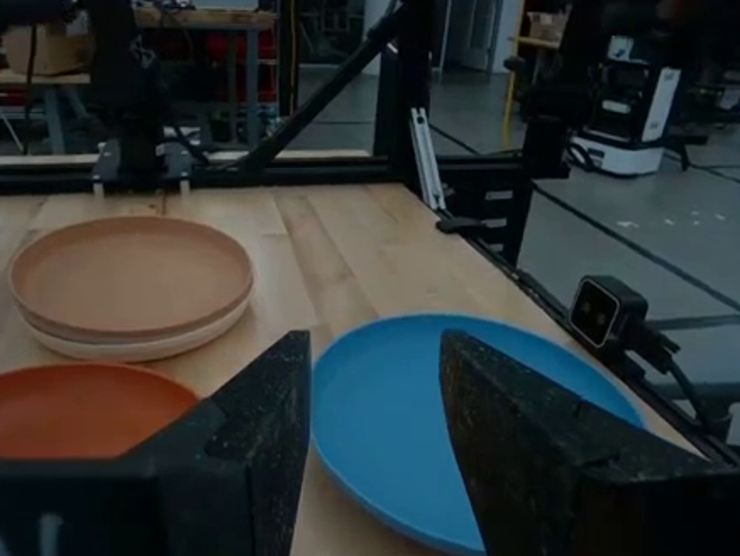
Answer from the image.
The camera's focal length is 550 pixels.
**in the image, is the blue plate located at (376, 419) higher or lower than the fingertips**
lower

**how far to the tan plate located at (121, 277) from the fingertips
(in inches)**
17.2 inches

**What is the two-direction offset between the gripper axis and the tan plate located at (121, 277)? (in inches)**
left 8.1 inches, down 4.9 inches

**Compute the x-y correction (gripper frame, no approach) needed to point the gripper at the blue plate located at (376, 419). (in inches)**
right 0.6 inches, down 6.0 inches

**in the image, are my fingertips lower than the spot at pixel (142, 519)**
no

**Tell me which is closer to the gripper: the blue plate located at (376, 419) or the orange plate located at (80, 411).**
the blue plate

